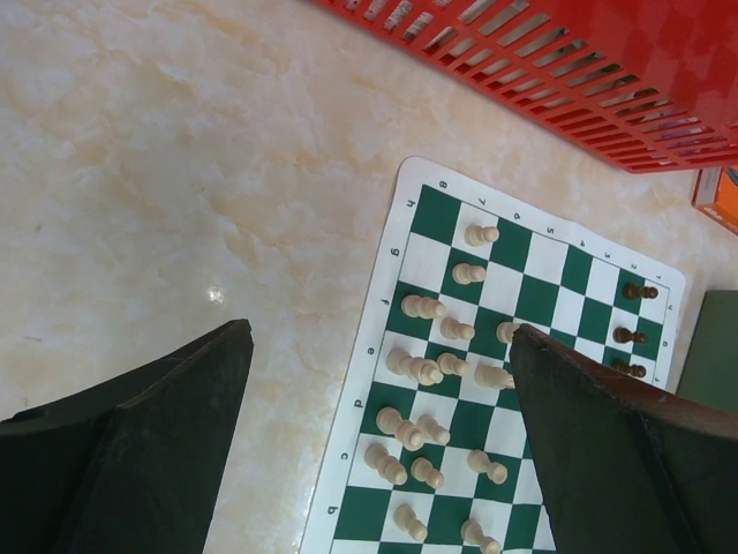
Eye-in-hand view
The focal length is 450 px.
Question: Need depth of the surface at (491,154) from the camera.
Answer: ~36.3 cm

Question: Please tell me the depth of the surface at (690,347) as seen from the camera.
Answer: ~46.2 cm

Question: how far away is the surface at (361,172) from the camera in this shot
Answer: ~31.8 cm

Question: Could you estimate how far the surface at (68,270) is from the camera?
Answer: ~24.9 cm

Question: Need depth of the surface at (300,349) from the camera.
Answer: ~30.1 cm

